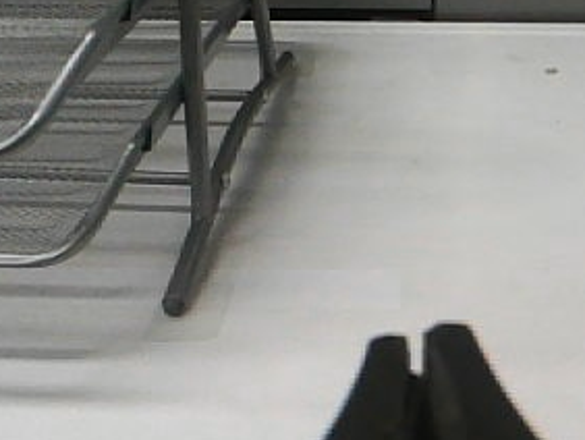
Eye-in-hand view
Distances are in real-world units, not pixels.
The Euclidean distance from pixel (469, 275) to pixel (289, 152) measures 6.0 in.
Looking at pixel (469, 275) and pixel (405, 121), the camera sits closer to pixel (469, 275).
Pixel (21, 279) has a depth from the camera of 19.2 in.
